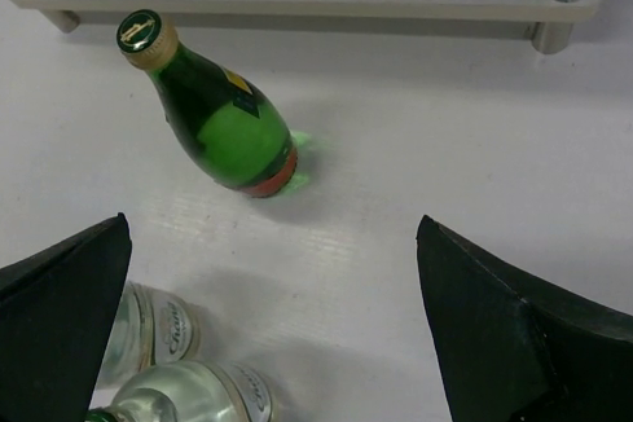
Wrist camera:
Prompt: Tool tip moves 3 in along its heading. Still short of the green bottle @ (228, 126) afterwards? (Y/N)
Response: Y.

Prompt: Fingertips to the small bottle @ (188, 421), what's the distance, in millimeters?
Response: Close to 137 mm.

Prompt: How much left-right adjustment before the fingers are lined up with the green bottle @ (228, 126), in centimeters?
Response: About 3.2 cm to the left, I think.

